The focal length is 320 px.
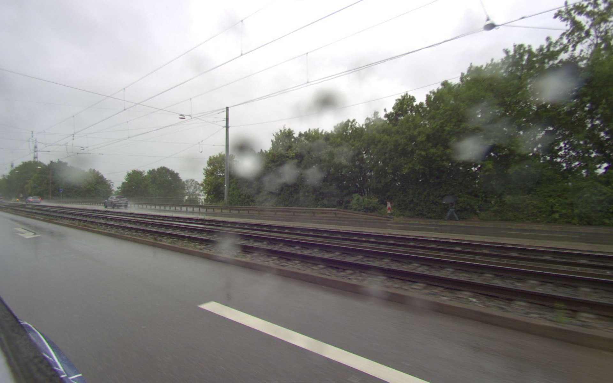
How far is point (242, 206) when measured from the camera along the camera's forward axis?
1394 inches

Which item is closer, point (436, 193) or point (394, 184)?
point (436, 193)

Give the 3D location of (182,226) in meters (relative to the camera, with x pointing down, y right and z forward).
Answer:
(1.60, -5.40, 14.45)

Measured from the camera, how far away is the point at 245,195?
1418 inches

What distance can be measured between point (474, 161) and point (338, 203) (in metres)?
12.0

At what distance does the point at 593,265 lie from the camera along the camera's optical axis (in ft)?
19.8

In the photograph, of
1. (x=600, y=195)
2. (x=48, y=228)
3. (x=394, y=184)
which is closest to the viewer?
(x=48, y=228)

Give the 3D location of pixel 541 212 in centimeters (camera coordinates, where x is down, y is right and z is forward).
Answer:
(133, 1472, 1953)

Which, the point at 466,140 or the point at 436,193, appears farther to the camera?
the point at 436,193

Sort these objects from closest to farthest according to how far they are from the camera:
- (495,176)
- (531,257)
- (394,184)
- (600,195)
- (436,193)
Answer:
(531,257)
(600,195)
(495,176)
(436,193)
(394,184)

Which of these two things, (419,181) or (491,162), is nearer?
(491,162)

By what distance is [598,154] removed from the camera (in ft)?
73.8

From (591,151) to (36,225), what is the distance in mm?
33229

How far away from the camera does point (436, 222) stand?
65.1 ft

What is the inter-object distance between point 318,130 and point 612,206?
22374 mm

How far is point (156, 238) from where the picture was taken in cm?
967

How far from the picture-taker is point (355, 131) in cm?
3140

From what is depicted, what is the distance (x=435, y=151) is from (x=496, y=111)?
14.0 feet

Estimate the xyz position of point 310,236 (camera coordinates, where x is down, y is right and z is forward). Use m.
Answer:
(1.52, 0.28, 10.73)

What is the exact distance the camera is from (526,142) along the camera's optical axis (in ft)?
66.8

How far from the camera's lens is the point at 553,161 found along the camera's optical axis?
22210mm

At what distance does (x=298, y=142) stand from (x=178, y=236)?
27036 mm

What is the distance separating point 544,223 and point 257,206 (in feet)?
79.9
